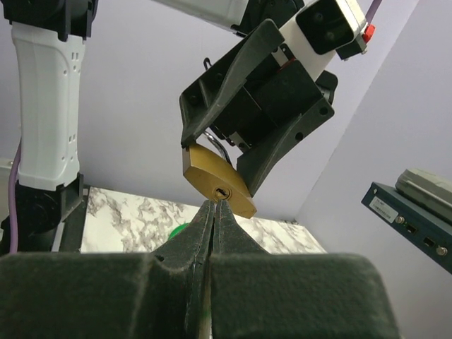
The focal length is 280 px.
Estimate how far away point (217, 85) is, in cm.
23.9
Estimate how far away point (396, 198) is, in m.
0.438
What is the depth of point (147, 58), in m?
0.618
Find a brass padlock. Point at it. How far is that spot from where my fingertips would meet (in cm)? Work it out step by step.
Where the fingertips would meet: at (216, 207), depth: about 14.9 cm
Brass padlock: at (209, 173), depth: about 17.0 cm
Ahead = object depth - fingertip depth = 17.0 - 14.9 = 2.1 cm
Right of the fingertips: about -0.5 cm
Down from the fingertips: about -1.8 cm
Total distance = sqrt(ahead^2 + right^2 + down^2) = sqrt(2.1^2 + (-0.5)^2 + (-1.8)^2) = 2.8 cm
